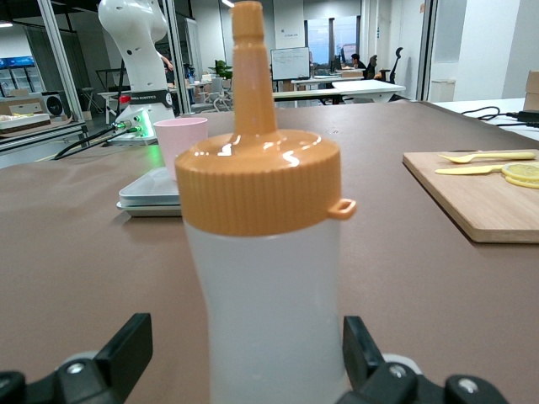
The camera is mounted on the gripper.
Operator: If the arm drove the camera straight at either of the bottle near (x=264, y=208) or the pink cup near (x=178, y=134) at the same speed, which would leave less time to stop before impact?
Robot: the bottle
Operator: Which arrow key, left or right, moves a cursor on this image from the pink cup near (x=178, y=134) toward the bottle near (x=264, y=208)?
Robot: right
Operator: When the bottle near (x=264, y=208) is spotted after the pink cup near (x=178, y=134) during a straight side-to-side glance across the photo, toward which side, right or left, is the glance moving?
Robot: right
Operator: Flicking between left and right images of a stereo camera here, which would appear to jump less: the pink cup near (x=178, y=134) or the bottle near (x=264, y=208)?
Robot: the pink cup
